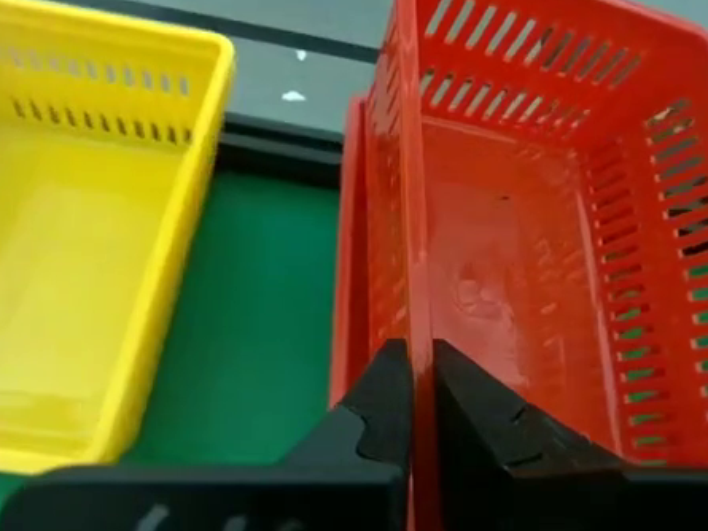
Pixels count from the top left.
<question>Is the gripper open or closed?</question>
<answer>Closed on the red wall</answer>
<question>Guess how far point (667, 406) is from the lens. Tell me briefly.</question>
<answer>Point (667, 406) sits about 15.3 cm away.</answer>
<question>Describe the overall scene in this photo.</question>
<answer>A yellow container is on the left and a red one with slotted sides is on the right, with another red piece right beside it. They are over a green surface, with a grey area and a dark strip behind them. Black gripper fingers reach in from the bottom, on either side of the red container's wall.</answer>
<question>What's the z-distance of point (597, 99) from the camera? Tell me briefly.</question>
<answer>It's 17.8 cm away.</answer>
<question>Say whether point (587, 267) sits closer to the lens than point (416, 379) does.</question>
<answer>Nope.</answer>
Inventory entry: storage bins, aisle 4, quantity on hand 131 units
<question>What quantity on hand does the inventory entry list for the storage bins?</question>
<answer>The entry lists 131 units on hand.</answer>
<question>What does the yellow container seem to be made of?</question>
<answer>It seems to be made of plastic.</answer>
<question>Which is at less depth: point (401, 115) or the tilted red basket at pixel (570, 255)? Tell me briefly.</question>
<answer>It's point (401, 115).</answer>
